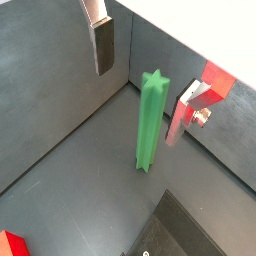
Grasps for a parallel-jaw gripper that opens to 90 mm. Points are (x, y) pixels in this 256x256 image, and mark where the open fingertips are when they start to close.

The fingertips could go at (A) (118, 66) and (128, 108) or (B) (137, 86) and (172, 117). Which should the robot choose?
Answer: B

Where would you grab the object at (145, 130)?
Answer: [[132, 99], [172, 109]]

